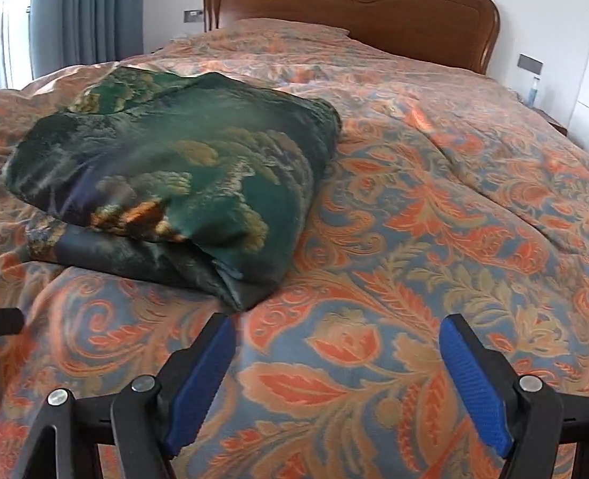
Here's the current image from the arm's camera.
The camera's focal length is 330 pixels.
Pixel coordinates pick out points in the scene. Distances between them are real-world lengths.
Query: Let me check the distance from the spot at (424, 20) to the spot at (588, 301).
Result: 1.749 m
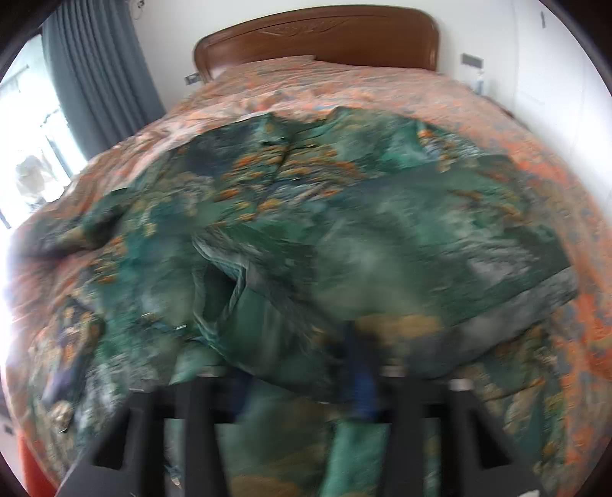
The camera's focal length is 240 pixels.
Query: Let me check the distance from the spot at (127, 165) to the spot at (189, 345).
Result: 0.686 m
